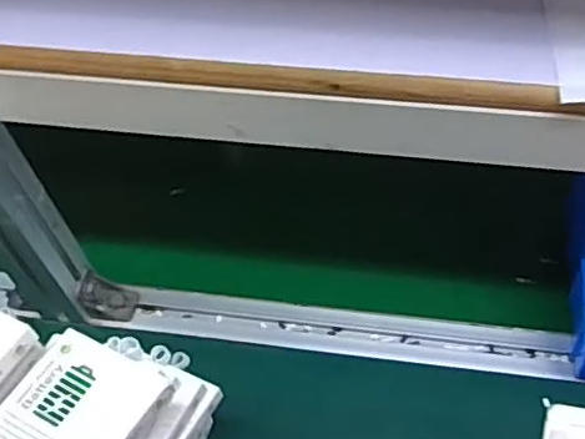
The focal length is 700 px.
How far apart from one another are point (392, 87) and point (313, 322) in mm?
234

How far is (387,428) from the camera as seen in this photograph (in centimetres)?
48.0

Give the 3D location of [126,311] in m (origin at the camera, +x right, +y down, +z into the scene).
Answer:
(-0.133, 0.076, 0.577)

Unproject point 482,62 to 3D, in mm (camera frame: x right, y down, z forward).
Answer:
(106, -85, 397)

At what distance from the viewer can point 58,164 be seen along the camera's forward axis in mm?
647

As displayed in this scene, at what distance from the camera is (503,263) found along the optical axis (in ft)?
2.116

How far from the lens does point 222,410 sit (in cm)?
50.6

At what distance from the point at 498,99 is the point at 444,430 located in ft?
0.757

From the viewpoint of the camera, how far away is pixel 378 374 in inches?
20.08

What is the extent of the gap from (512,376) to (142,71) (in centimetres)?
32.4

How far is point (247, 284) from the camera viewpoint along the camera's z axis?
700 millimetres

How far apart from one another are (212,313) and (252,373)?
7.4cm

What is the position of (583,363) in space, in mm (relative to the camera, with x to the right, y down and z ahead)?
(214, 105, 486)

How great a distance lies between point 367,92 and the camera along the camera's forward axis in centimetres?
39.3

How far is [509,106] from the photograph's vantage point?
37.7 centimetres

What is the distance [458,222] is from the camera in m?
0.661

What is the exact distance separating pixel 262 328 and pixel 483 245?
0.236 meters
